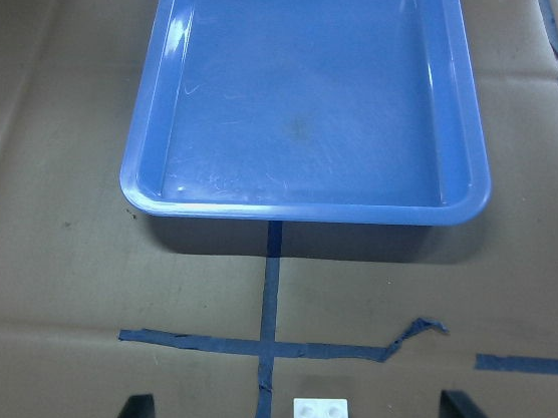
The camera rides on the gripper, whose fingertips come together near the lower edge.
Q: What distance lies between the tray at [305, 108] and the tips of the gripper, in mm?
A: Around 287 millimeters
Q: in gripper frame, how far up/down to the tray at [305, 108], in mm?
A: 139 millimeters up
